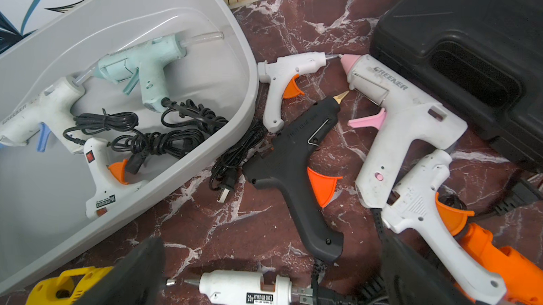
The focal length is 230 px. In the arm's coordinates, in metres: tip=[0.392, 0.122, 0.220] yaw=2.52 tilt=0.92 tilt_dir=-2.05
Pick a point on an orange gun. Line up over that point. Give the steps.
Orange gun: at (532, 289)
Going straight down, the gripper lands at: (301, 240)
Offset right in the image ≈ 0.208 m
Offset up in the image ≈ -0.035 m
Image right, in the arm's axes = (cos(yaw), sin(yaw)) = (cos(2.52), sin(2.52)) = (-0.813, 0.582)
Image up, in the arm's axes = (-sin(yaw), cos(yaw)) = (-0.582, -0.813)
Move = offset right × image right + offset up × image up = 0.208 × (-0.813, 0.582) + (-0.035) × (-0.582, -0.813) = (-0.149, 0.150) m
New position = tip + move = (0.392, 0.122) + (-0.149, 0.150) = (0.243, 0.272) m
Distance to move = √((-0.149)² + 0.150²) = 0.211 m
Lined up before the move (within 0.02 m)? 0.211 ≥ 0.02, so no
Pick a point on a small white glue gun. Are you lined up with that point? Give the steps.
Small white glue gun: at (279, 73)
Going straight down, the gripper lands at: (301, 240)
Offset right in the image ≈ -0.022 m
Offset up in the image ≈ 0.204 m
Image right, in the arm's axes = (cos(yaw), sin(yaw)) = (cos(2.52), sin(2.52)) = (-0.813, 0.582)
Image up, in the arm's axes = (-sin(yaw), cos(yaw)) = (-0.582, -0.813)
Move = offset right × image right + offset up × image up = -0.022 × (-0.813, 0.582) + 0.204 × (-0.582, -0.813) = (-0.101, -0.179) m
New position = tip + move = (0.392, 0.122) + (-0.101, -0.179) = (0.291, -0.057) m
Distance to move = √((-0.101)² + (-0.179)²) = 0.206 m
Lined up (within 0.02 m)? 0.206 ≥ 0.02, so no
